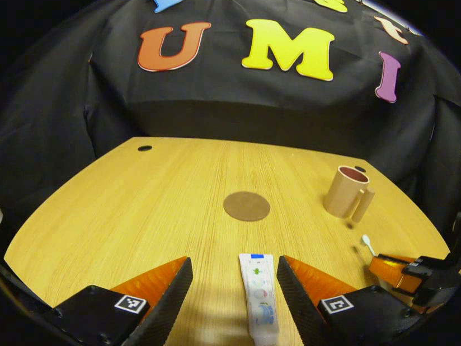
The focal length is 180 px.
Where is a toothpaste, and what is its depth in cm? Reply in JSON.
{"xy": [255, 263], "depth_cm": 23.0}
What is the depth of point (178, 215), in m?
0.310
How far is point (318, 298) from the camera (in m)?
0.076
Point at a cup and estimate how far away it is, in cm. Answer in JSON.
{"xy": [350, 193], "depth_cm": 31.2}
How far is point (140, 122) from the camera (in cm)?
58.4
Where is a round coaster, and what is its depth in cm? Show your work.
Position in the image: (246, 205)
Edges: (223, 206), (269, 206)
Size in pixels = 269 - 223 = 46 px
Real size: about 9.5 cm
Distance from the camera = focal length * real size / size in pixels = 180 * 9.5 / 46 = 37.2 cm
